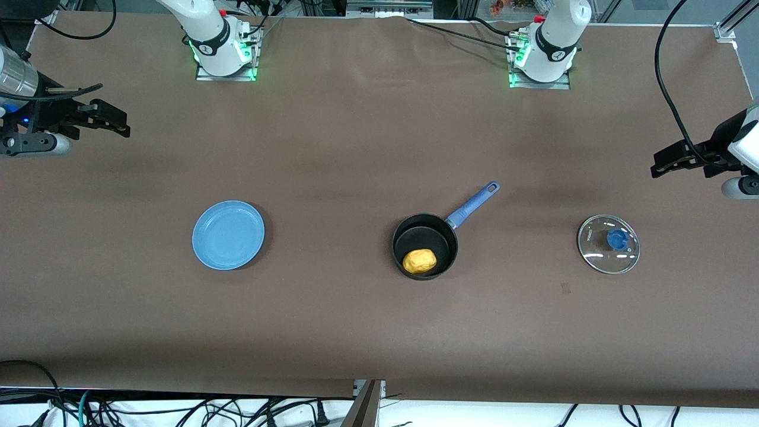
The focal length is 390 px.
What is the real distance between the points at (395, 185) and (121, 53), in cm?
101.9
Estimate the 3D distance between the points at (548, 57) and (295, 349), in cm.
110.7
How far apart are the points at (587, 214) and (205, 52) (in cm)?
122.5
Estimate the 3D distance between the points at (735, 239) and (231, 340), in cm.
141.2
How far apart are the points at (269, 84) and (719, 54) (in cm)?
150.6
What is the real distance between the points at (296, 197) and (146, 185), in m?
0.447
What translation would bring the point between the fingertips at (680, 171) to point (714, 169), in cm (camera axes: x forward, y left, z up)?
-1.7, -4.4, 0.2
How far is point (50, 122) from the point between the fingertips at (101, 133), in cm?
13.0
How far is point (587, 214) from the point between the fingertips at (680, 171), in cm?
45.0
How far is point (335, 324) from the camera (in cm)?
101.0
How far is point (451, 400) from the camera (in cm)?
95.6
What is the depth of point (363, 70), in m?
1.256
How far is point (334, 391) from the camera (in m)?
0.960
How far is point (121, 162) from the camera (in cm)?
116.1
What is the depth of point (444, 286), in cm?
104.4
